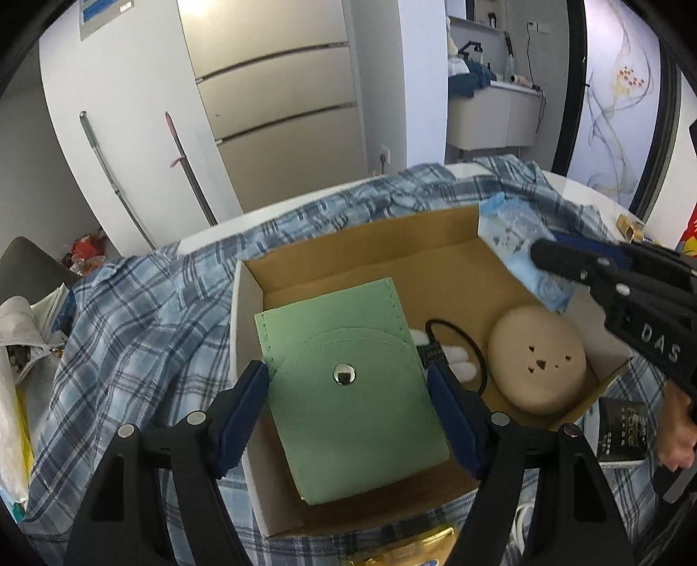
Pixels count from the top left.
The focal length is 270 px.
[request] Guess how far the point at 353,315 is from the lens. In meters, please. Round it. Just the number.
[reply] 0.12
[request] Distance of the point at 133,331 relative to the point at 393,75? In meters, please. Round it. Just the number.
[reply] 1.29
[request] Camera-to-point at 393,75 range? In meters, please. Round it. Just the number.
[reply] 0.88
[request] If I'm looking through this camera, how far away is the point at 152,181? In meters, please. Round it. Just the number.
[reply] 1.07
